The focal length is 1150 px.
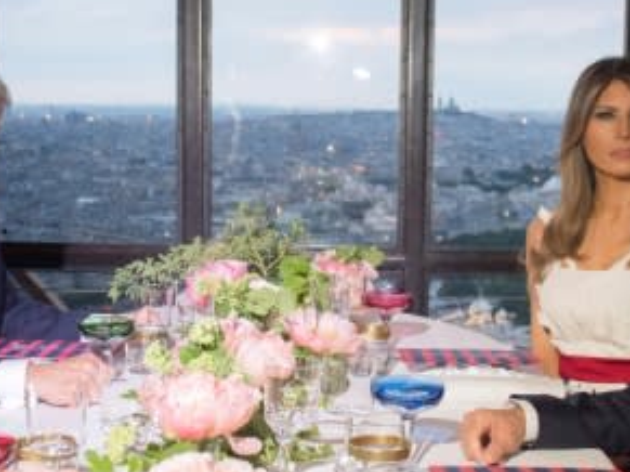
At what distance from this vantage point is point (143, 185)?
4877 millimetres

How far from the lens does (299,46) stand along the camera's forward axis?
478 centimetres

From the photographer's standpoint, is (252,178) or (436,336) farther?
(252,178)

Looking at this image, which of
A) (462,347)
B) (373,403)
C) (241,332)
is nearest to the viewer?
(241,332)

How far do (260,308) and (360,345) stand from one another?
0.31 m

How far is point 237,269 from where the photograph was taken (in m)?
2.67

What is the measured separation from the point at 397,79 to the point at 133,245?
1.31 m

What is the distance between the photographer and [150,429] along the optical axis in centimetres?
189

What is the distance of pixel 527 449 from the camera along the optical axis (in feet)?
6.94

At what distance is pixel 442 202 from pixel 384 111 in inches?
18.2

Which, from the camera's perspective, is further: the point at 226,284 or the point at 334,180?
the point at 334,180

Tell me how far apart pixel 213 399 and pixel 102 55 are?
11.4ft

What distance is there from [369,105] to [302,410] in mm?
2872

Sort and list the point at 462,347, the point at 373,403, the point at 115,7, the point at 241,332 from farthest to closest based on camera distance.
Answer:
the point at 115,7 → the point at 462,347 → the point at 373,403 → the point at 241,332

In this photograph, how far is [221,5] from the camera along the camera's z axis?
4.74 metres

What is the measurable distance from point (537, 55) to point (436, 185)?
0.67m

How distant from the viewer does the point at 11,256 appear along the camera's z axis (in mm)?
4807

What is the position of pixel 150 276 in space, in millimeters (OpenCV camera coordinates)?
(-434, 105, 2994)

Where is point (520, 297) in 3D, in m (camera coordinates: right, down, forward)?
(0.86, 0.26, 4.95)

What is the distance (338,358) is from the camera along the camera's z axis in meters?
2.29

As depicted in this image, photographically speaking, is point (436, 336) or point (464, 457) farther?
point (436, 336)

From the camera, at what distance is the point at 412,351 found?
3.00 m

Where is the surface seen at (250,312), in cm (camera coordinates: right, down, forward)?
(-14, 16, 245)
